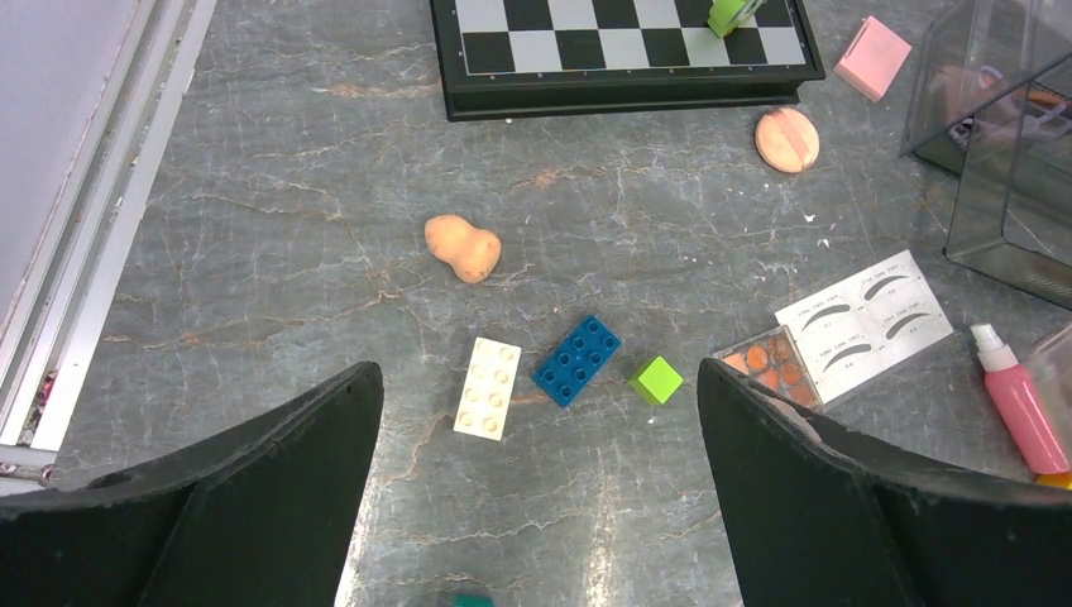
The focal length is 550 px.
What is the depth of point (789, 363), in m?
0.43
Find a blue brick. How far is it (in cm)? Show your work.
Location: (578, 359)
Edges: (547, 392), (607, 329)
Size in the image = sqrt((607 - 547)**2 + (392 - 329)**2) = 87 px
Actual size ~ 6.3 cm
Depth = focal length * actual size / size in the image = 550 * 6.3 / 87 = 39.8 cm
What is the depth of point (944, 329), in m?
0.46
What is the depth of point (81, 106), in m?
0.37
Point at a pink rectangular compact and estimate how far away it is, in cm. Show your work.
Location: (869, 66)
Edges: (851, 44), (895, 73)
Size in the image = sqrt((895 - 851)**2 + (73 - 44)**2) = 53 px
Actual size ~ 5.1 cm
Depth = focal length * actual size / size in the image = 550 * 5.1 / 53 = 52.9 cm
